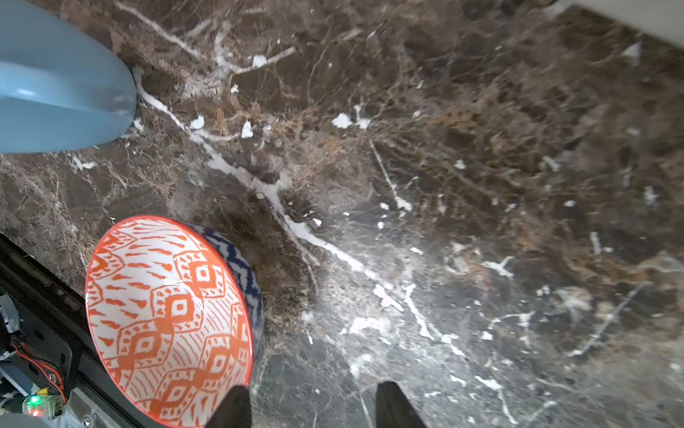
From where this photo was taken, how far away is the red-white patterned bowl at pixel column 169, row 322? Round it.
21 cm
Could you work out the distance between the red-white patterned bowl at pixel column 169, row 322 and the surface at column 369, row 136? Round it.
18 cm
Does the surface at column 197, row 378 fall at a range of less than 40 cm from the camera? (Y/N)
Y
